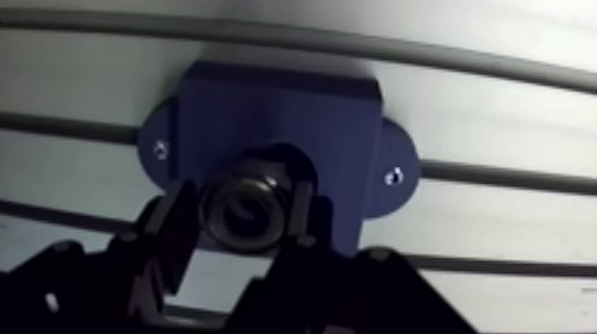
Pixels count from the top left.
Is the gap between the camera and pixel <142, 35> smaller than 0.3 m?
Yes.
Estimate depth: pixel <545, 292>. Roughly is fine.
Around 0.26 m.
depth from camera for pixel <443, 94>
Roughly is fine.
Pixel <443, 94> sits about 0.21 m away.
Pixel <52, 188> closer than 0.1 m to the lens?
No.
